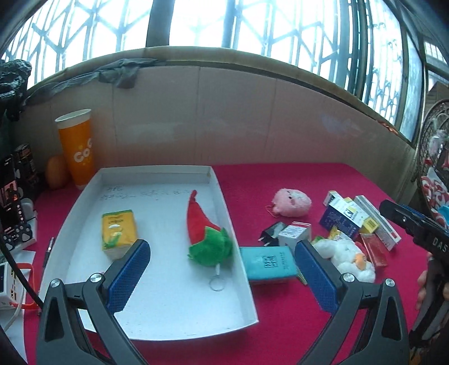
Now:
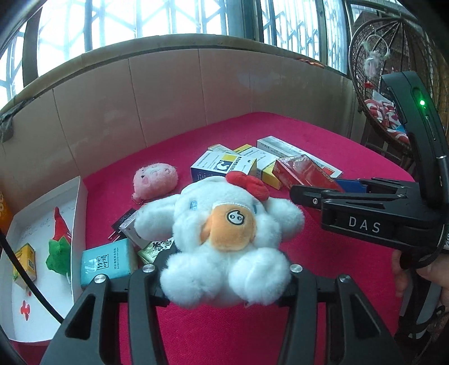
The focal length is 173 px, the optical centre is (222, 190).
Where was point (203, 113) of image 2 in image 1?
[311, 151]
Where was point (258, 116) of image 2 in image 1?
[345, 168]
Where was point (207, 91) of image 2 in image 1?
[319, 135]
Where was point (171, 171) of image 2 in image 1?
[310, 202]
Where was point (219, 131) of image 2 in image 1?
[320, 173]
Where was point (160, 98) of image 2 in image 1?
[287, 126]
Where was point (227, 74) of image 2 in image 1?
[335, 125]
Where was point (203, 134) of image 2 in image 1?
[309, 170]
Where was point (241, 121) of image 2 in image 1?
[334, 169]
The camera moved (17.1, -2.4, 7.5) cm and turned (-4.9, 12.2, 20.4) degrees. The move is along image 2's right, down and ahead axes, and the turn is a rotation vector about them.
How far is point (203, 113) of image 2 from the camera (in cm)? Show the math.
Same point in image 1: (311, 151)
Lens distortion: too large to triangulate
Depth by eye ≈ 47.8 cm
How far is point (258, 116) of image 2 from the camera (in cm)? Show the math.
Same point in image 1: (345, 168)
Lens distortion: too large to triangulate
Depth by eye ≈ 55.1 cm
